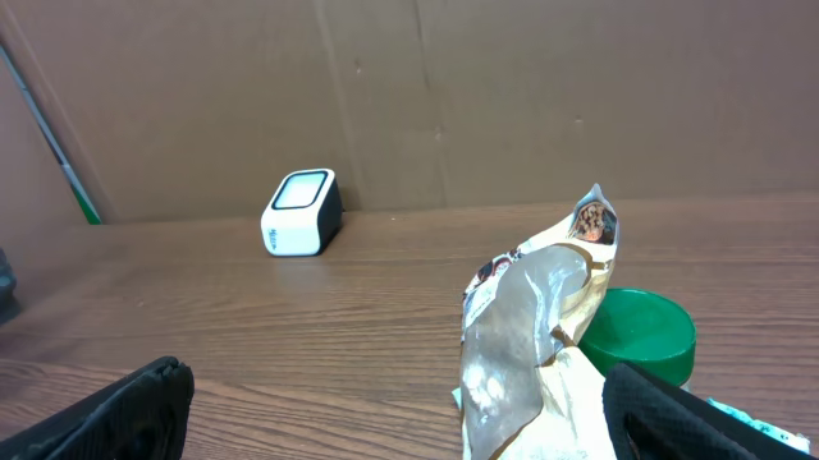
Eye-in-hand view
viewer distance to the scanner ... 564 mm
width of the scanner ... 114 mm
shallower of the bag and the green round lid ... the bag
